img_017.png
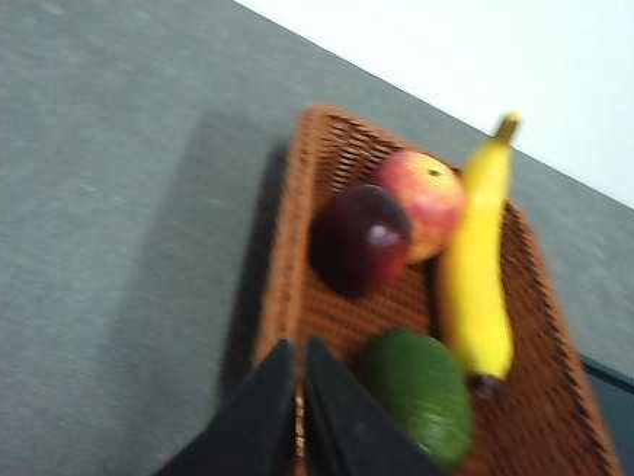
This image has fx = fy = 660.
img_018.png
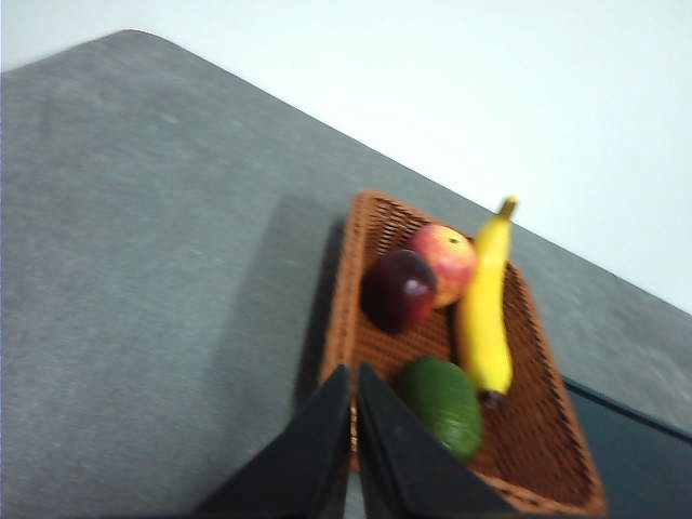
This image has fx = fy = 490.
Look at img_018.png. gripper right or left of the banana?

left

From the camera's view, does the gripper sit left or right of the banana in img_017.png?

left

